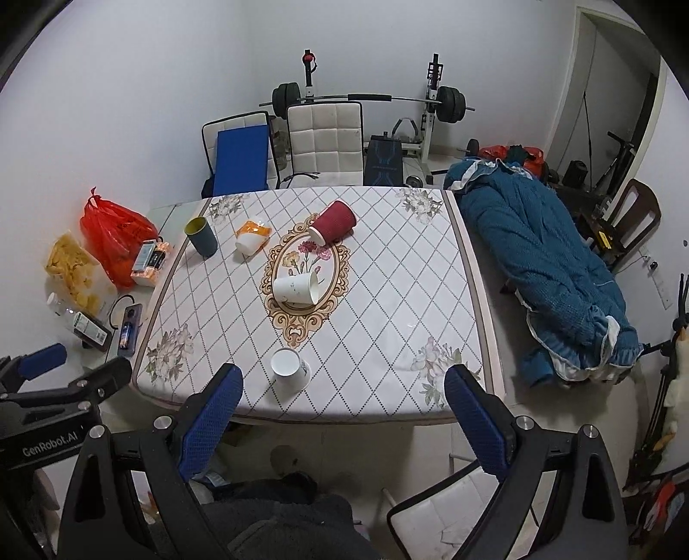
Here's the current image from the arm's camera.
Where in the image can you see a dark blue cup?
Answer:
201,236
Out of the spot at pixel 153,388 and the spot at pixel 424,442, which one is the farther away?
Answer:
The spot at pixel 424,442
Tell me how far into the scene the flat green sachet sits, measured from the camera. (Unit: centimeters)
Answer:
I can't see the flat green sachet here.
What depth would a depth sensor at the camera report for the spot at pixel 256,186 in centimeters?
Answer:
125.6cm
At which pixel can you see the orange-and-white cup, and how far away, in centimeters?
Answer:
252,236, 66.6cm
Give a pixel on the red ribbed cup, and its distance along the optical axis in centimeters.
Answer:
333,223, 67.1cm
